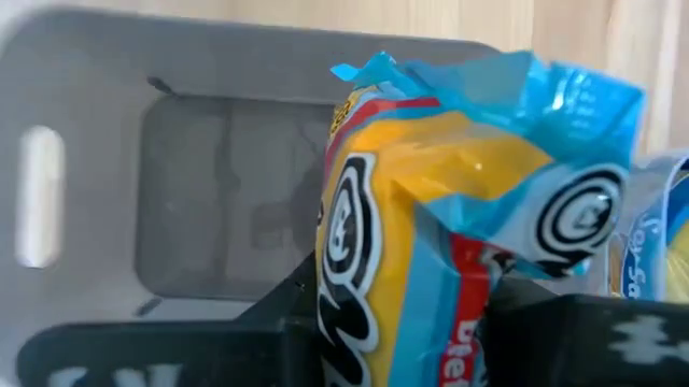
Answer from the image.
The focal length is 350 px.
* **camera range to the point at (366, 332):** 6 cm
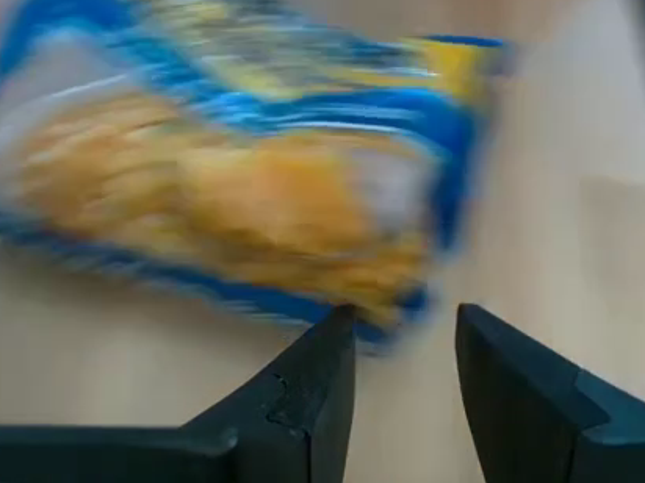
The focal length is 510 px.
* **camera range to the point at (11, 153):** 12 cm
